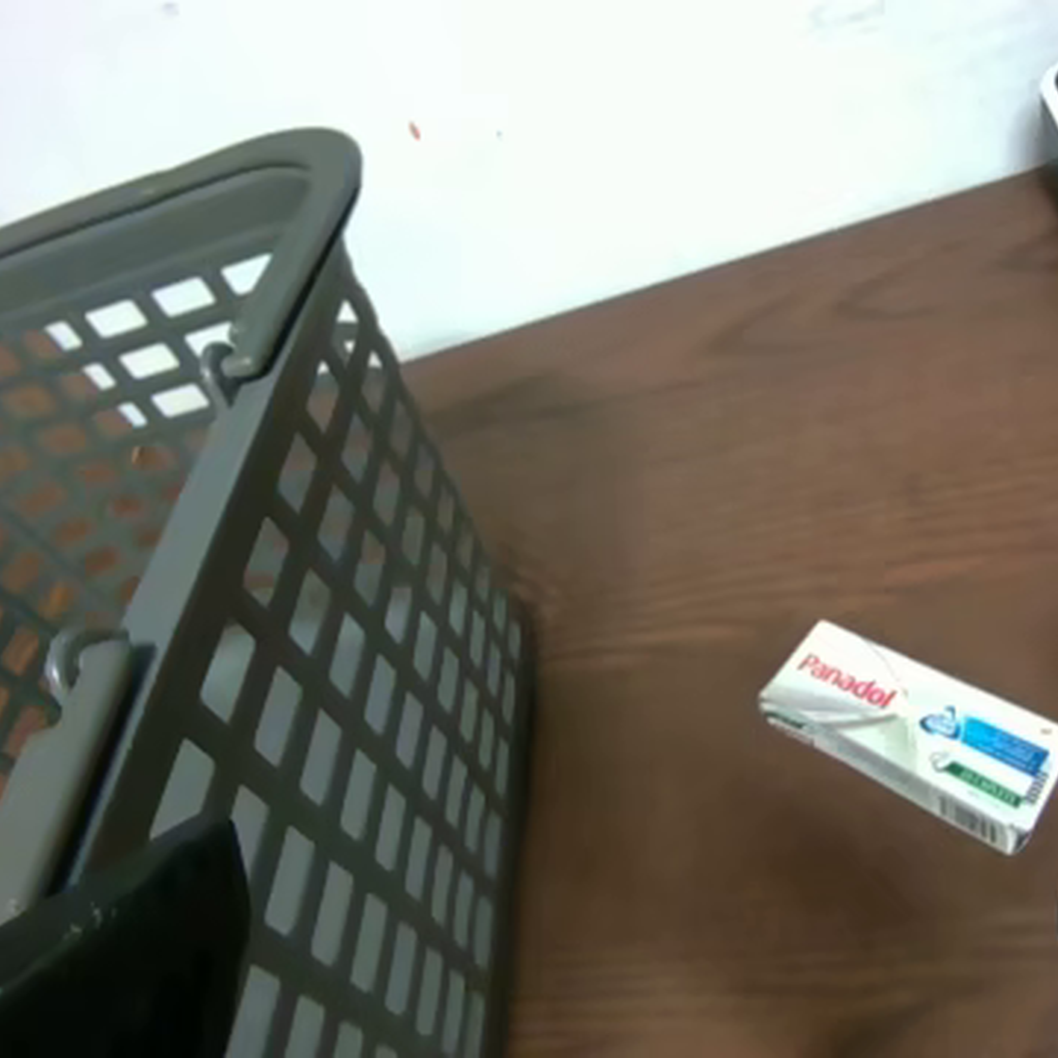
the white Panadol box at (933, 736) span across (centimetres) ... 5
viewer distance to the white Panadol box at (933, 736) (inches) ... 15
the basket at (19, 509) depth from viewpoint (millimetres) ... 457
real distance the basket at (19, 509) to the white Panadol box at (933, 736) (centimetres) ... 44
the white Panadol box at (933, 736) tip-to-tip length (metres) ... 0.12
